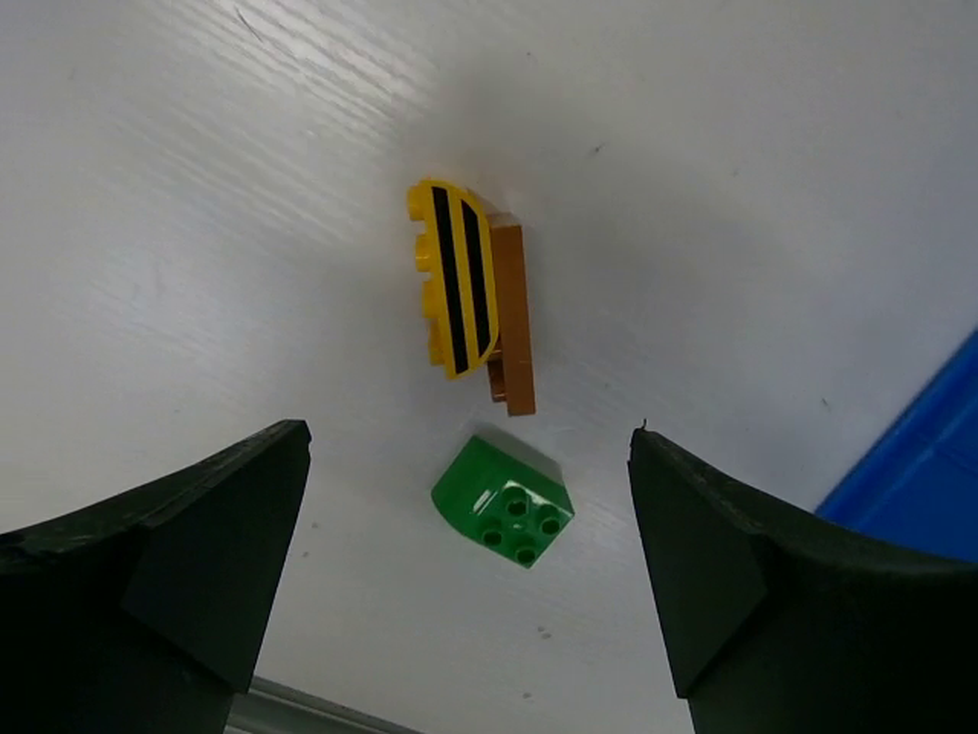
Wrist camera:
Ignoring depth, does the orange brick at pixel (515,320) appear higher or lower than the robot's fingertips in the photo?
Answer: higher
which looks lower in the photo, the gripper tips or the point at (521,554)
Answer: the point at (521,554)
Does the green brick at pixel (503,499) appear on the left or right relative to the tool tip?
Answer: right
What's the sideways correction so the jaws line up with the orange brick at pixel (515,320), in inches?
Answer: right 0.6 in
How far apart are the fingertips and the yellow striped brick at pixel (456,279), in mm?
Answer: ~59 mm
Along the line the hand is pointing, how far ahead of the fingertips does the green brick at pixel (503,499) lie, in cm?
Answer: ~2.7 cm
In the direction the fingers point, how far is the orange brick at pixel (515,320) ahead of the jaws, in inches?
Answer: ~2.0 in
